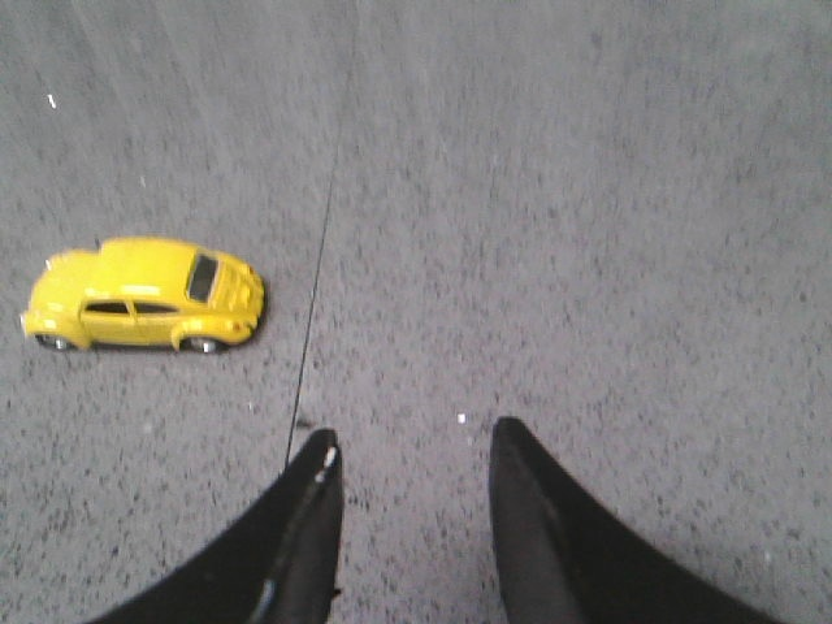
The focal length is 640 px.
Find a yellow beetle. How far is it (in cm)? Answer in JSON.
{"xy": [148, 291], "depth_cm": 27.7}
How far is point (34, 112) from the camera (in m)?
0.41
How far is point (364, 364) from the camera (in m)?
0.29
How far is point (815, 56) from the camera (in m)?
0.42
